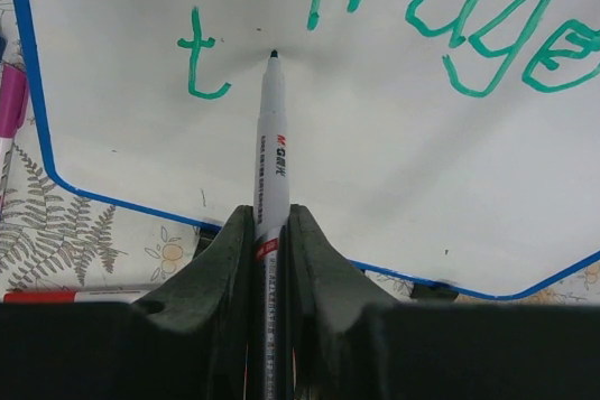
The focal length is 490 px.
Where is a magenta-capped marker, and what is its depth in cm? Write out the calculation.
Pixel: (12, 96)
Endpoints: (7, 137), (18, 69)
Span in pixels = sqrt((18 - 7)**2 + (137 - 69)**2) = 69 px
True span ~ 4.0 cm
Distance = focal length * true span / span in pixels = 490 * 4.0 / 69 = 28.4 cm
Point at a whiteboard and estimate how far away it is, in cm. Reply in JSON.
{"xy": [515, 107], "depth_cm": 18.6}
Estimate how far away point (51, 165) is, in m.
0.26
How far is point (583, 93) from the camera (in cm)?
17.5
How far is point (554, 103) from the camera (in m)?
0.18
